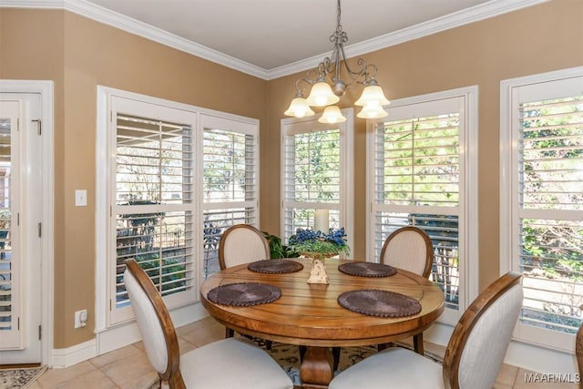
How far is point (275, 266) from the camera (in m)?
2.285
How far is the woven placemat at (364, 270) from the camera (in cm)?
219.9
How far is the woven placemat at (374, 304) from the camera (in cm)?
155.0
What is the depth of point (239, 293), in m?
1.681
